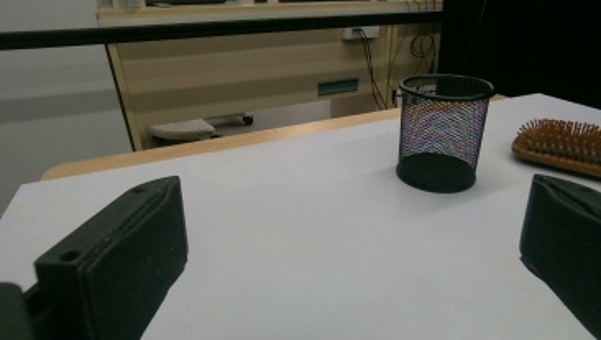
Point to a brush, then give the depth in mm. x=583, y=145, 372 millimeters
Tell me how far into the scene pixel x=225, y=248 sits, measured from the camera. Report lengths in mm. Reply in plain English. I'd say 285 millimeters.
What depth does the camera see the cup at? Report lengths in mm. Reply in plain English. Approximately 322 millimeters.
